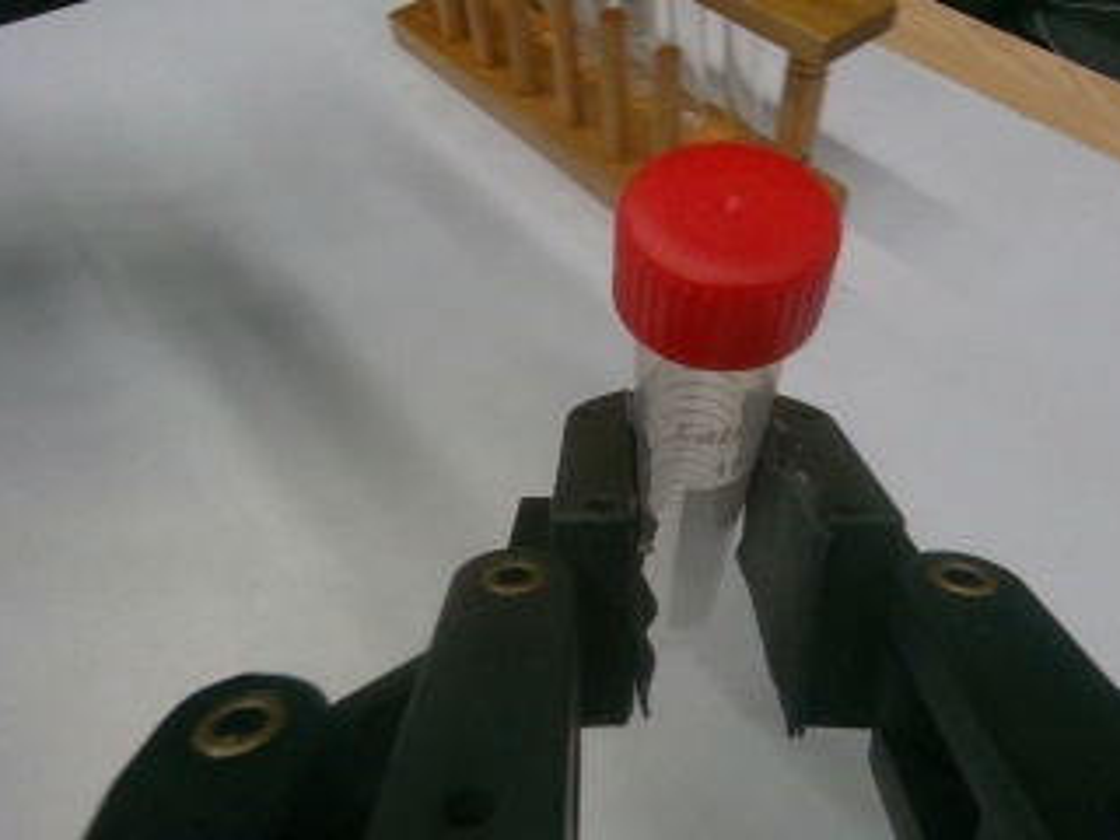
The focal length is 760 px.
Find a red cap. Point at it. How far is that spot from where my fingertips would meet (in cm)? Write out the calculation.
Where the fingertips would meet: pixel (678, 477), depth ≈ 11.2 cm
Red cap: pixel (729, 218), depth ≈ 6.0 cm
Forward = object depth - fingertip depth = 6.0 - 11.2 = -5.2 cm
Right of the fingertips ≈ 0.0 cm
Down from the fingertips ≈ -2.4 cm
Straight-line distance = √(forward² + right² + down²) = √((-5.2)² + 0.0² + (-2.4)²) = 5.7 cm
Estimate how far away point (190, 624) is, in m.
0.211
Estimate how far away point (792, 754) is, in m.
0.189
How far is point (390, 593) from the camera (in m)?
0.215
